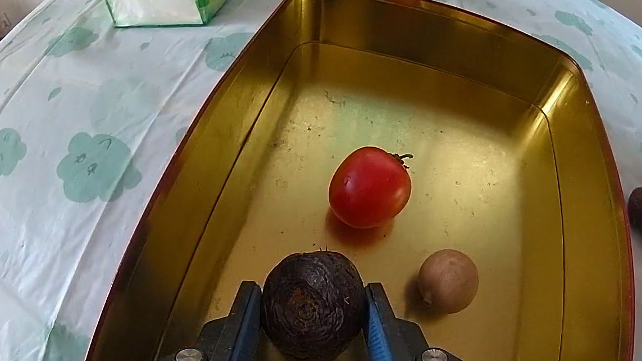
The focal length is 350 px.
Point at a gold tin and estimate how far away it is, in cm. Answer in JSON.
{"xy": [589, 135], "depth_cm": 13.0}
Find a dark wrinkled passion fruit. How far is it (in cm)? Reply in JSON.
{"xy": [313, 305], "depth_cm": 10.8}
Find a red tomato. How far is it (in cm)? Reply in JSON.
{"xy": [369, 187], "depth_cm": 13.1}
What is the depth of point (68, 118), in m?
0.19
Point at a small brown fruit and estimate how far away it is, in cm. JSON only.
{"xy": [448, 281], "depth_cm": 11.8}
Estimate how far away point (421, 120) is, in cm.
18.2
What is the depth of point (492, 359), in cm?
12.3
